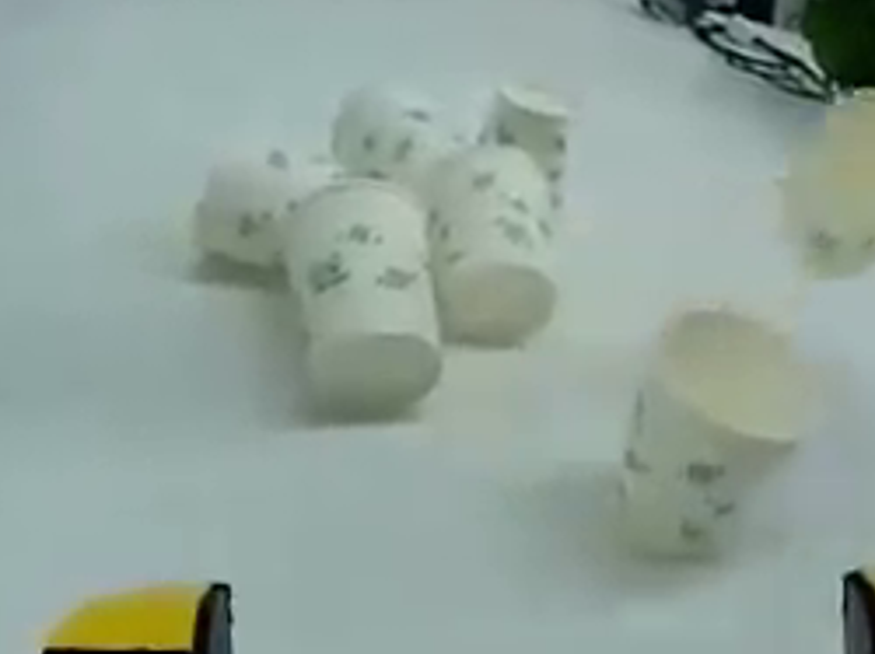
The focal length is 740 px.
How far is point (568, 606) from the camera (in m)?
0.252
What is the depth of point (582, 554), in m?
0.274
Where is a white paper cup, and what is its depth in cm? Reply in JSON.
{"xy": [358, 264], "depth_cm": 30.2}
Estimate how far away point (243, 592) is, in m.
0.220
